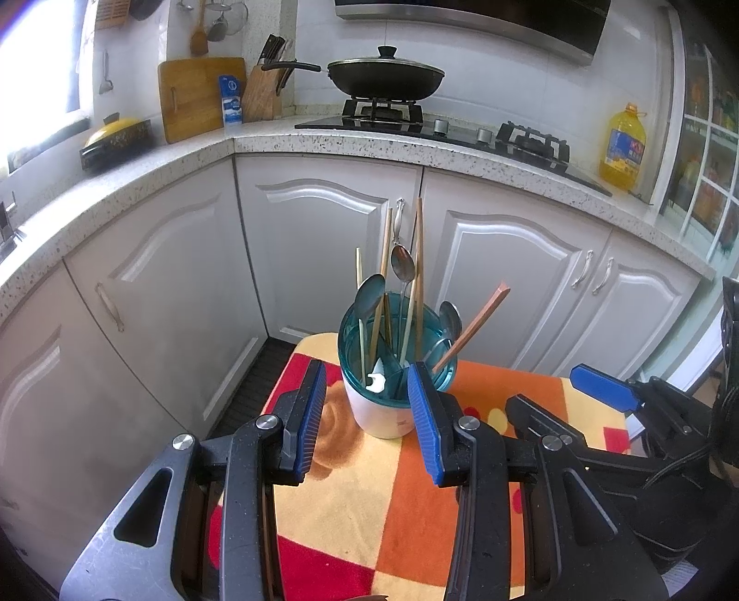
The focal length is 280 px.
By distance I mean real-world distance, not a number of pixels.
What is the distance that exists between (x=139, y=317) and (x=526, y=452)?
0.603 meters

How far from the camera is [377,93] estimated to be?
58.5cm

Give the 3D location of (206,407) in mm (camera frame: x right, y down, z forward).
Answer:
(-458, 300, 690)

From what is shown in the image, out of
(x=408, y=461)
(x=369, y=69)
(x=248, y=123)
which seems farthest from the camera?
(x=248, y=123)

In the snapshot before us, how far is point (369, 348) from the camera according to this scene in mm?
311

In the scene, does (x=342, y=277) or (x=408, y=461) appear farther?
(x=342, y=277)

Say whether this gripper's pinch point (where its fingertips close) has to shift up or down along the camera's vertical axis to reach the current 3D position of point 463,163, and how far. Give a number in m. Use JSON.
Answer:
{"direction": "up", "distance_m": 0.286}

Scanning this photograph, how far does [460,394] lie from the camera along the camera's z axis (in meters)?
0.373

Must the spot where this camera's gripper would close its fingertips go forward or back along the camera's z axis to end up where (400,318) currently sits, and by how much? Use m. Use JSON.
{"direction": "forward", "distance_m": 0.186}

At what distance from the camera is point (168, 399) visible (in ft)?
1.739

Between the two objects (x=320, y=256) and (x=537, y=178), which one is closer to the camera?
(x=537, y=178)

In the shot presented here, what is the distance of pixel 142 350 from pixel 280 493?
0.413 m

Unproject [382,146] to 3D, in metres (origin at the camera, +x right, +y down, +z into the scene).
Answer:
(0.032, -0.289, 0.470)

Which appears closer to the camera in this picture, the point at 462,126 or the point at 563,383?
the point at 563,383

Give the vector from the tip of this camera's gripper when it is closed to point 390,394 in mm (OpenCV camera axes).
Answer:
(27, 61, 157)

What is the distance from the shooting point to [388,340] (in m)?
0.318

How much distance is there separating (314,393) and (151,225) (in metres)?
0.519

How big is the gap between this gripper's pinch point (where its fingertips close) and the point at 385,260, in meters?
0.178

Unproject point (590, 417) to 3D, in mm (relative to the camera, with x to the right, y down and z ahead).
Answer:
(366, 186, 328)

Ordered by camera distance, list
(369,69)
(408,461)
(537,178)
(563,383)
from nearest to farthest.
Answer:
1. (408,461)
2. (563,383)
3. (537,178)
4. (369,69)

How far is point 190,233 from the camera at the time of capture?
0.523m

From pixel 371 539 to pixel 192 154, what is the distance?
26.45 inches

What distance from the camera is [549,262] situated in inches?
21.13

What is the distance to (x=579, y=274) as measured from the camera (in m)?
0.524

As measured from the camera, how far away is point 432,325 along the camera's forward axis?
0.304 metres

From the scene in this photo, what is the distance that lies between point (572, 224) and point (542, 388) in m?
0.346

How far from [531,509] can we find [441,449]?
0.111 ft
